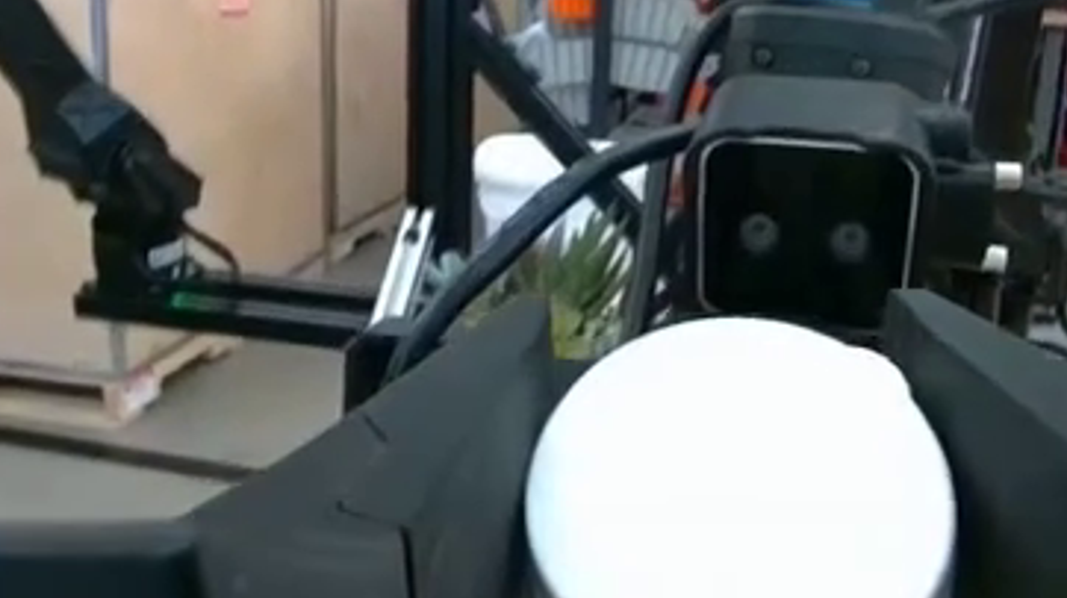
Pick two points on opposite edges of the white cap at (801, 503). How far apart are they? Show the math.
Real size ≈ 3.6 cm
Edges: (526, 503), (953, 503)
Size in pixels = 953 - 526 = 427 px
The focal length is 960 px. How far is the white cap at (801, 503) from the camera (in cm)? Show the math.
Depth = focal length · real size / size in pixels = 960 · 3.6 / 427 = 8.1 cm
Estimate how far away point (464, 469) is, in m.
0.071
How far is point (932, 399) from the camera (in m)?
0.091
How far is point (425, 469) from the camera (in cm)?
6.5
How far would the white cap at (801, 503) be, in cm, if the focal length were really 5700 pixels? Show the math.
Depth = focal length · real size / size in pixels = 5700 · 3.6 / 427 = 48.1 cm
